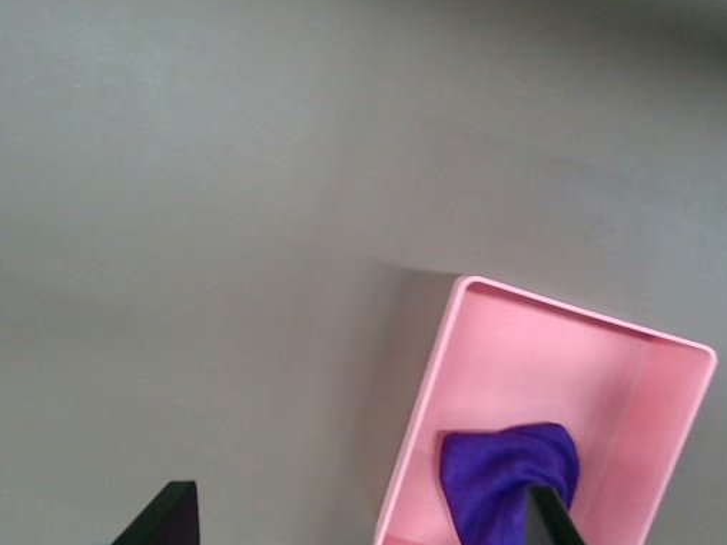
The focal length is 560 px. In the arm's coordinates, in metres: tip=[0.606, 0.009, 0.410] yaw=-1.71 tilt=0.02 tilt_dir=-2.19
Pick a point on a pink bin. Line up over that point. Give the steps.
Pink bin: at (520, 356)
Spot straight below the gripper: (381, 302)
Offset right in the picture ≈ 0.146 m
Offset up in the picture ≈ -0.061 m
Picture right, in the arm's axes = (cos(yaw), sin(yaw)) = (cos(-1.71), sin(-1.71)) = (-0.139, -0.990)
Picture up, in the arm's axes = (-sin(yaw), cos(yaw)) = (0.990, -0.139)
Move = offset right × picture right + offset up × picture up = 0.146 × (-0.139, -0.990) + (-0.061) × (0.990, -0.139) = (-0.081, -0.136) m
Target = tip + move = (0.606, 0.009) + (-0.081, -0.136) = (0.525, -0.127) m
Distance to move = √((-0.081)² + (-0.136)²) = 0.158 m
Already lined up (within 0.02 m)? 0.158 ≥ 0.02, so no
